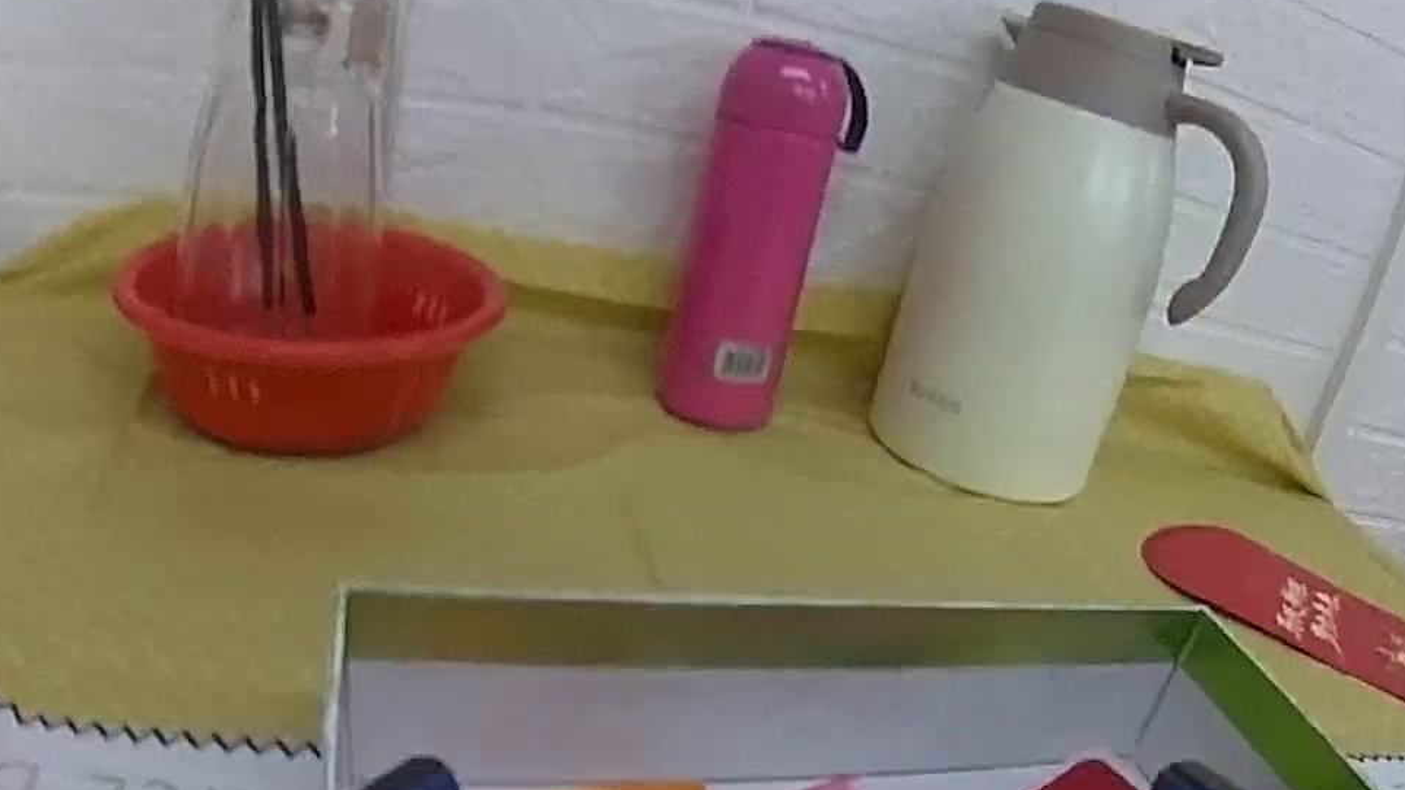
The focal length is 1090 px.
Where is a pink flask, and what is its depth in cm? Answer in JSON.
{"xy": [751, 237], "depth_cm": 52.5}
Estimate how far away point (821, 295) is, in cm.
62.0
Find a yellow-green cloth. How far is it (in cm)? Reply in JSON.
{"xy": [525, 530], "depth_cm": 43.1}
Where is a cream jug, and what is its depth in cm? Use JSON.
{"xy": [1055, 265], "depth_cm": 52.9}
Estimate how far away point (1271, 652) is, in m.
0.497
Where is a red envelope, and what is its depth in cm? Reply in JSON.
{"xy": [1325, 624], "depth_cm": 53.4}
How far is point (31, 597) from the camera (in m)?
0.299
